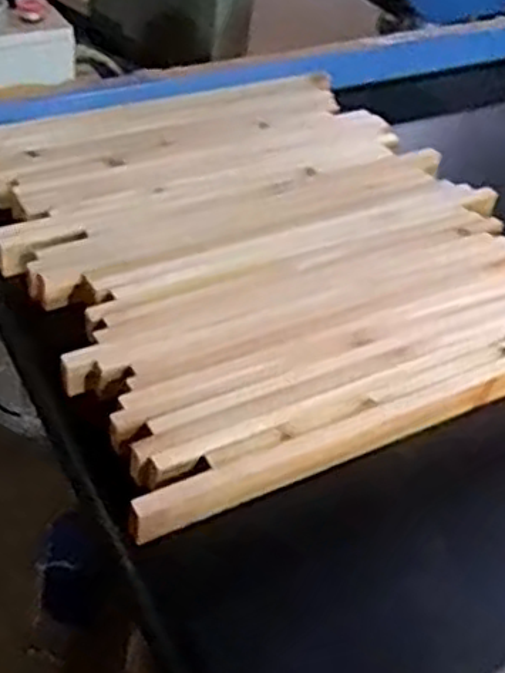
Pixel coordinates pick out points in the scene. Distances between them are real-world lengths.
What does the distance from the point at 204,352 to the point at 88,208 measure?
0.249 meters

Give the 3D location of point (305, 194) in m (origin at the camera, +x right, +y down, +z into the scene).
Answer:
(0.061, -0.165, 1.007)

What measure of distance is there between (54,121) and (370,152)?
39.9cm

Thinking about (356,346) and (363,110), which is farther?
(363,110)

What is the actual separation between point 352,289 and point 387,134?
0.329 meters

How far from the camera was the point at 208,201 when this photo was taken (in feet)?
3.220

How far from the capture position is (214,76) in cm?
117.7

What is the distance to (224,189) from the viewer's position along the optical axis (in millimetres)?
996

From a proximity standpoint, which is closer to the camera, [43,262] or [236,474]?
[236,474]

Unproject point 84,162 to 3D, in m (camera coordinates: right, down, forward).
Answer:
(-0.196, -0.203, 1.009)

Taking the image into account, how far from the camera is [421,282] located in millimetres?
900

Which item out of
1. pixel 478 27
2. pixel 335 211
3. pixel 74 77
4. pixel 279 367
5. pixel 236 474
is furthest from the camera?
pixel 478 27

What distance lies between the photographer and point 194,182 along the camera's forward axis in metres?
1.002

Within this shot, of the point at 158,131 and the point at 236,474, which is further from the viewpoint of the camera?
the point at 158,131

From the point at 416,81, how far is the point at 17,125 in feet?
1.971

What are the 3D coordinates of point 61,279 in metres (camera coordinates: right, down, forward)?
(-0.189, -0.057, 0.864)

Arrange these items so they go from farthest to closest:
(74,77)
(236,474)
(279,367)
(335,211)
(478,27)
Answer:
(478,27) > (74,77) > (335,211) > (279,367) > (236,474)

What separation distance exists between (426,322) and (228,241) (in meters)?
0.228

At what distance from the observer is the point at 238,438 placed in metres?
0.724

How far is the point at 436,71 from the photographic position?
1317 millimetres

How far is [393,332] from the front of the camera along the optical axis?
0.838 metres

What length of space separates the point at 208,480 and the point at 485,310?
0.350 m

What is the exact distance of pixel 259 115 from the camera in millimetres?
1112
